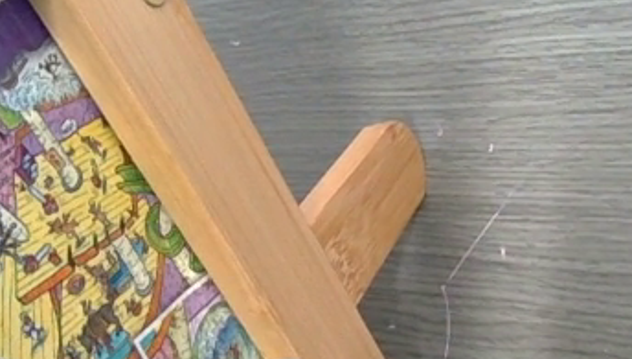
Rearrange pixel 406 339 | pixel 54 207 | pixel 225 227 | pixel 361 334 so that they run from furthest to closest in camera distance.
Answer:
1. pixel 406 339
2. pixel 361 334
3. pixel 225 227
4. pixel 54 207

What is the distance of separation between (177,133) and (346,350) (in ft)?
0.252

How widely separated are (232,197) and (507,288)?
0.325 feet

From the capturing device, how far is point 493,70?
0.872 ft

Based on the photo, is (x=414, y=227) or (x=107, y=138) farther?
(x=414, y=227)

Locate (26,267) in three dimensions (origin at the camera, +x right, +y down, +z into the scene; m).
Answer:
(-0.055, 0.017, 0.160)

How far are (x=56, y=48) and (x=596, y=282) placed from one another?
0.513ft

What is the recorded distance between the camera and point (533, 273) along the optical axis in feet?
0.789

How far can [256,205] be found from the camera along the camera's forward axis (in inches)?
7.88

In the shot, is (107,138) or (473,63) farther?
(473,63)

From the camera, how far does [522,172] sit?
0.824ft

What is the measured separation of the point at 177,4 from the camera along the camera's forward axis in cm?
19.2

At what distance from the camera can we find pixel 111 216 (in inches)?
7.07

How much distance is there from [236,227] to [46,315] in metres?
0.049

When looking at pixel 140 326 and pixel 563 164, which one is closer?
pixel 140 326

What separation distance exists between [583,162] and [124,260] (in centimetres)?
14.0

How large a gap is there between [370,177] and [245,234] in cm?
6.2

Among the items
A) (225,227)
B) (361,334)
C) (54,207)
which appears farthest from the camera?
(361,334)

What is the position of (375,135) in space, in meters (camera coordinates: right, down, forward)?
(0.020, -0.014, 0.258)

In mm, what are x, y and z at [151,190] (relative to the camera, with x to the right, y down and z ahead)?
(-37, 3, 191)

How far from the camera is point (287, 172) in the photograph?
12.25 inches

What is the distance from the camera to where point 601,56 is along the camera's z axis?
0.244m

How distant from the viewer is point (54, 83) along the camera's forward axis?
175 mm
